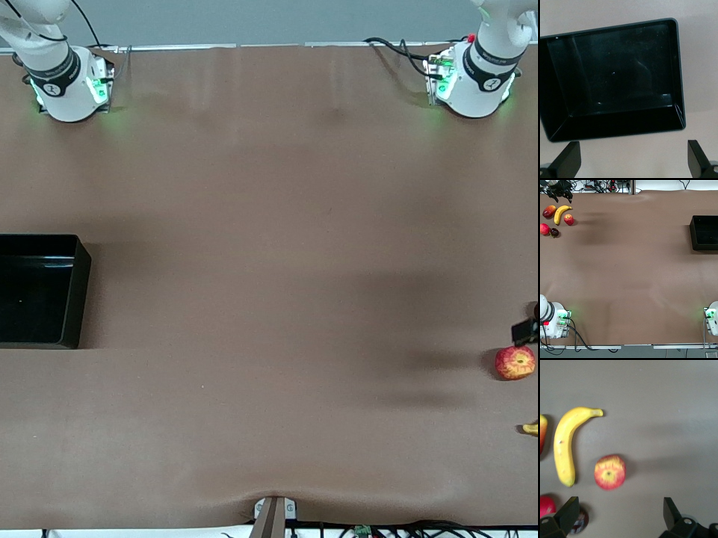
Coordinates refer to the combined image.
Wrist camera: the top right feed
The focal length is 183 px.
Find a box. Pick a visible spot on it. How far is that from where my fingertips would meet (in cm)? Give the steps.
Where the fingertips would meet: pixel (634, 143), depth ~ 16.4 cm
Box: pixel (680, 100), depth ~ 41.4 cm
Forward = object depth - fingertip depth = 41.4 - 16.4 = 25.0 cm
Right of the fingertips ~ 8.9 cm
Down from the fingertips ~ -0.7 cm
Straight-line distance = sqrt(forward**2 + right**2 + down**2) = sqrt(25.0**2 + 8.9**2 + (-0.7)**2) = 26.5 cm
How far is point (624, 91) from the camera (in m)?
0.491
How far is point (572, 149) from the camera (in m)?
0.134
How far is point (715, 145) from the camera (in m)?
0.538
